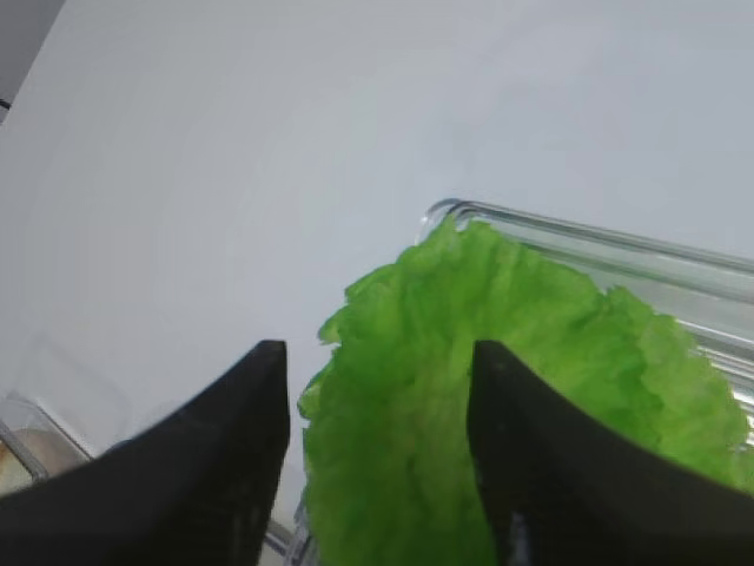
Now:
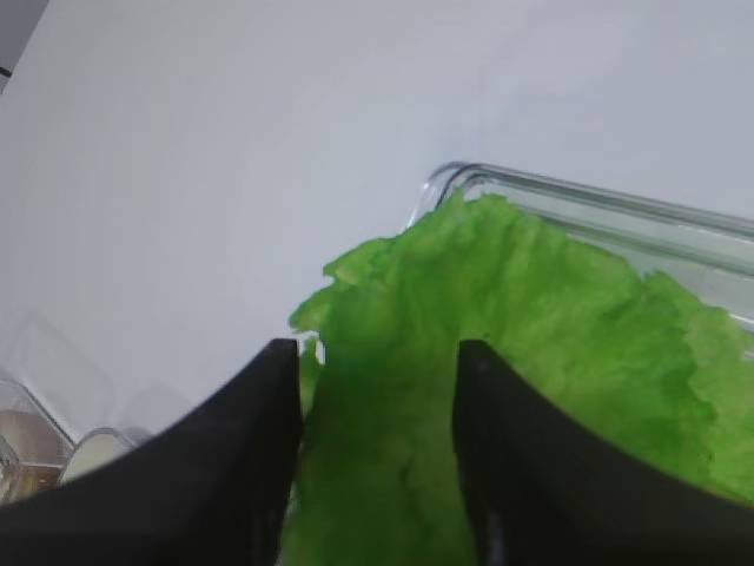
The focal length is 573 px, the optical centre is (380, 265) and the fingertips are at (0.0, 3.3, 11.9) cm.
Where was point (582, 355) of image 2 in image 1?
[554, 357]
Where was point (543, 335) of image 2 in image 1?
[522, 341]
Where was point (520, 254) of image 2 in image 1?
[503, 272]
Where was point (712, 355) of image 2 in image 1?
[662, 354]
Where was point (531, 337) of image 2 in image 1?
[513, 342]
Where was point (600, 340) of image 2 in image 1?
[568, 344]
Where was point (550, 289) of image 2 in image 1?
[528, 302]
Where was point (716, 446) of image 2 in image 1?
[665, 429]
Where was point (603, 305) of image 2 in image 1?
[572, 316]
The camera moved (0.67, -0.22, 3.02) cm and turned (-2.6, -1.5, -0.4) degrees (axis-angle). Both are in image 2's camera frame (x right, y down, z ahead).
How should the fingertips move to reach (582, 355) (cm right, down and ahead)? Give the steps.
Match in image 1: (554, 357)
Lens distortion: small
Without the rotation = (554, 357) rotated by (2.6, 1.5, 0.4) degrees = (569, 332)
Shift in y = 332 - 355 = -23 px
Pixels from centre = 332 - 265 = 67 px
Depth = (focal length * move down - pixels from centre * move ahead) / shift = (573 * (-0.22) - 67 * 3.02) / (-23) = (-126.06 - 202.34) / (-23) = -328.4 / (-23) = 14.3 cm
Right of the camera = (x - centre x) * depth / focal length = (582 - 380) * 14.3 / 573 = 5.0 cm
Down from the camera = (y - centre y) * depth / focal length = (355 - 265) * 14.3 / 573 = 2.2 cm
From the fingertips = (right, down, depth) - fingertips = (5.0, 2.2, 14.3) - (0.0, 3.3, 11.9) = (5.0, -1.1, 2.4) cm
Is that point where the fingertips would close? no
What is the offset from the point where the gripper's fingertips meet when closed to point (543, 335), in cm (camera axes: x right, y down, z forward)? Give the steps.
Match in image 1: (522, 341)
Lens distortion: small
Without the rotation = (522, 341) rotated by (2.6, 1.5, 0.4) degrees = (537, 316)
Shift in y = 316 - 335 = -19 px
Pixels from centre = 316 - 265 = 51 px
Depth = (focal length * move down - pixels from centre * move ahead) / shift = (573 * (-0.22) - 51 * 3.02) / (-19) = (-126.06 - 154.02) / (-19) = -280.08 / (-19) = 14.7 cm
Right of the camera = (x - centre x) * depth / focal length = (543 - 380) * 14.7 / 573 = 4.2 cm
Down from the camera = (y - centre y) * depth / focal length = (335 - 265) * 14.7 / 573 = 1.8 cm
From the fingertips = (right, down, depth) - fingertips = (4.2, 1.8, 14.7) - (0.0, 3.3, 11.9) = (4.2, -1.5, 2.8) cm
Is that point where the fingertips would close? no
